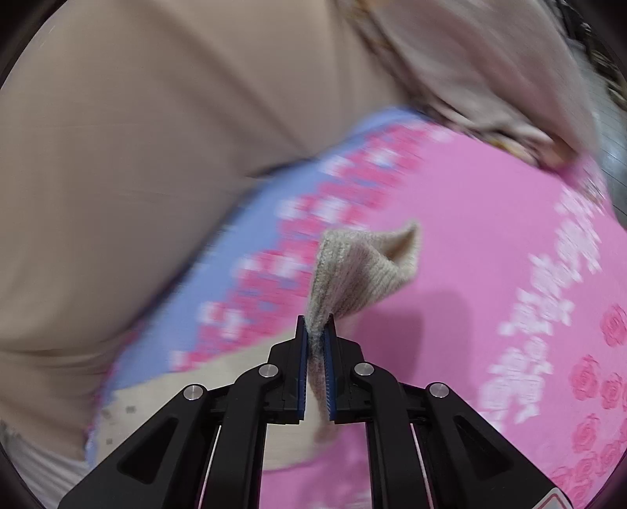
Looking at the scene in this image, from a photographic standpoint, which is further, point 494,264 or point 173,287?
point 173,287

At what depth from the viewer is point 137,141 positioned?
234 mm

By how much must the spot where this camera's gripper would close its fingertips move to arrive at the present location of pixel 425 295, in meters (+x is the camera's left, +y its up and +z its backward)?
(-0.097, 0.010, -0.065)

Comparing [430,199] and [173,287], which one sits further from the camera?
[173,287]

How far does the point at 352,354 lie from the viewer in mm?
88

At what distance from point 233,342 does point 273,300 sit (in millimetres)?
75

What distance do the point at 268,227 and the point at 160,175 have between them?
182 millimetres

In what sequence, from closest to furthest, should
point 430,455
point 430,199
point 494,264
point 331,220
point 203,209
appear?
point 430,455 → point 494,264 → point 430,199 → point 331,220 → point 203,209

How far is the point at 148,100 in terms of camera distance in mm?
211

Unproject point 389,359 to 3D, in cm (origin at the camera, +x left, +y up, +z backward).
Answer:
(-6.3, -7.8, -18.0)

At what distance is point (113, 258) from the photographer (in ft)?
0.97

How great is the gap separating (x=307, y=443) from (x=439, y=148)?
0.36 meters

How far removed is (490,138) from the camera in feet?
0.74

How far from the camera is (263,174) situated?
0.39 m

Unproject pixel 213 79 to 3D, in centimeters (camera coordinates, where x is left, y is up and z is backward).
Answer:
(13.6, 25.5, -24.1)

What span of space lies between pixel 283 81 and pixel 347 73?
10.8 centimetres

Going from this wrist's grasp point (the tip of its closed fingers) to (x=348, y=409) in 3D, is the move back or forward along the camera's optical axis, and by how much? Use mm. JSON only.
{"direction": "back", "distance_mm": 66}

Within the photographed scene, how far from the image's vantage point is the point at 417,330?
0.18 m

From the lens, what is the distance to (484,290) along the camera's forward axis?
6.61 inches

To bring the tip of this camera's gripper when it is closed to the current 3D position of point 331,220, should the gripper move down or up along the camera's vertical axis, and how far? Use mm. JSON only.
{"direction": "up", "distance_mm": 90}

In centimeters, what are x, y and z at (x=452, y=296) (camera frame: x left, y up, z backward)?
(-11.9, -2.8, -18.1)

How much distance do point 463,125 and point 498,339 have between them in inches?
11.08

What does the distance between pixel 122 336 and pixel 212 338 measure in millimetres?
419

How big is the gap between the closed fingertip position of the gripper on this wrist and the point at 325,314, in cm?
2.5

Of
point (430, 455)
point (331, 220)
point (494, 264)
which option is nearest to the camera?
point (430, 455)

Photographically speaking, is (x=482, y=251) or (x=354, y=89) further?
(x=354, y=89)

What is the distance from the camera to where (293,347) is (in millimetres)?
92
